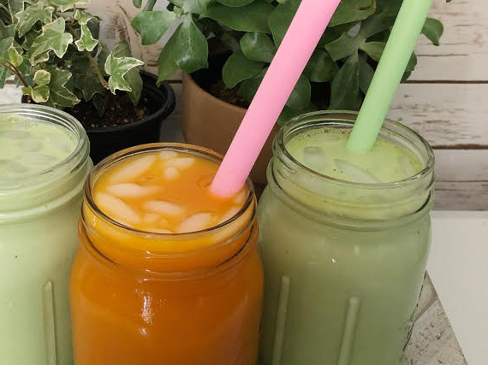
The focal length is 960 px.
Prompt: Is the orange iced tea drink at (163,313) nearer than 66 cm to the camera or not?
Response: yes

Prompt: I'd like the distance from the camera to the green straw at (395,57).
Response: 41.4 cm

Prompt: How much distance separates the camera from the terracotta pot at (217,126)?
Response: 51.7 cm

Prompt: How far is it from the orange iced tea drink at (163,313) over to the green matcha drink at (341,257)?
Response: 8.7 cm

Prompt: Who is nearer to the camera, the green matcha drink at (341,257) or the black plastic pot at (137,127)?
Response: the green matcha drink

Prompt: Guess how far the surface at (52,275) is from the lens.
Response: 43.5 cm

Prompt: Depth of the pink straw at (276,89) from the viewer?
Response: 37.9 cm

